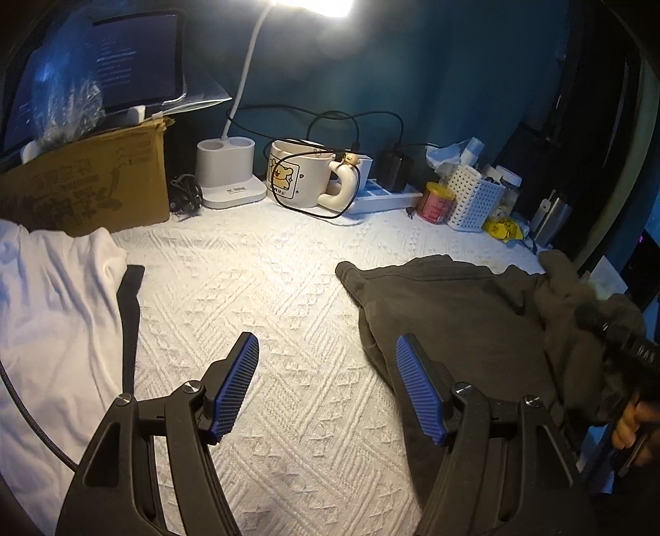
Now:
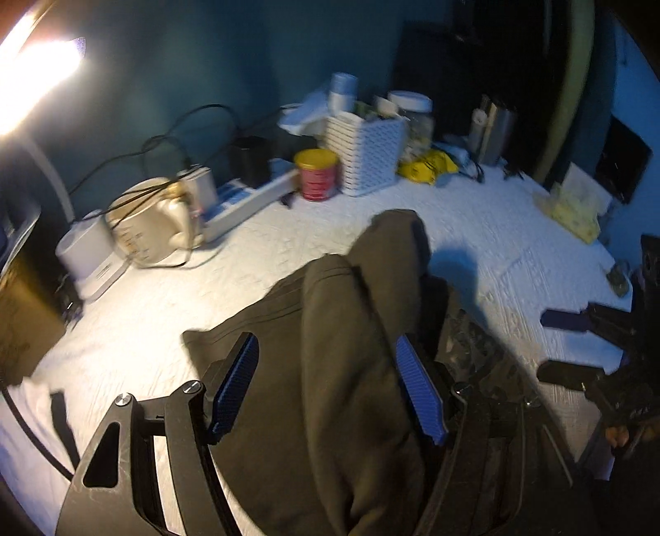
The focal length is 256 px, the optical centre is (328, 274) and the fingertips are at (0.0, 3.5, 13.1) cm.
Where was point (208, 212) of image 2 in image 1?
[359, 191]
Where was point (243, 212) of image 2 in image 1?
[380, 205]
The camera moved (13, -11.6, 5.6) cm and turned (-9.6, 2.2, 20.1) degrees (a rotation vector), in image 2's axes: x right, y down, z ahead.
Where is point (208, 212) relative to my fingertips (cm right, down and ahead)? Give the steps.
In image 1: (359, 191)
Lens distortion: too large to triangulate
Depth ≈ 30.6 cm
Right of the camera ≈ -15.9 cm
Down from the camera ≈ -8.2 cm
Offset = (right, down, depth) − fingertips = (-15.9, -8.2, 30.6) − (0.0, 3.5, 13.1) = (-15.9, -11.7, 17.5) cm
Is that point where the fingertips would close? no
